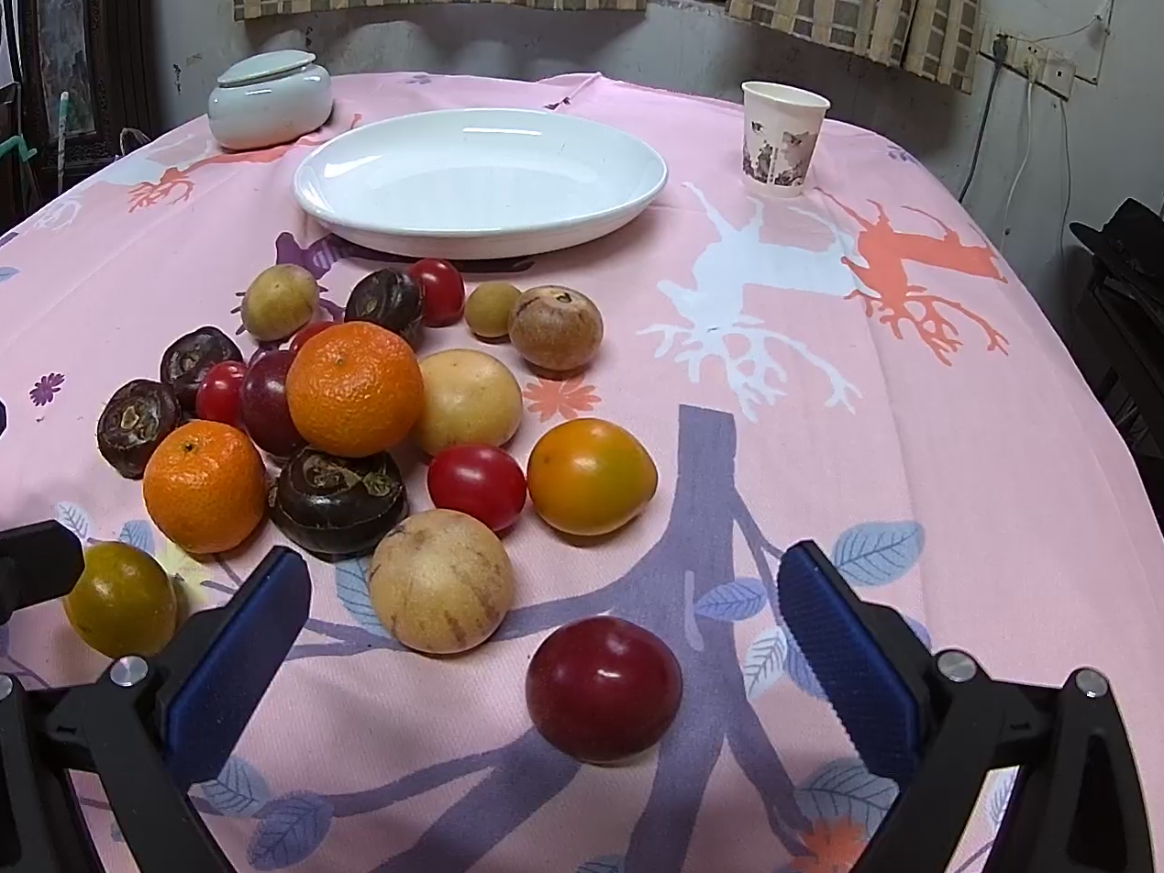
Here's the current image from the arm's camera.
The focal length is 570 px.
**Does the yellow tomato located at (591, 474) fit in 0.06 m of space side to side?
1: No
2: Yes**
2

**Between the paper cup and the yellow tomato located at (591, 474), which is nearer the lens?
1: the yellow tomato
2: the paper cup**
1

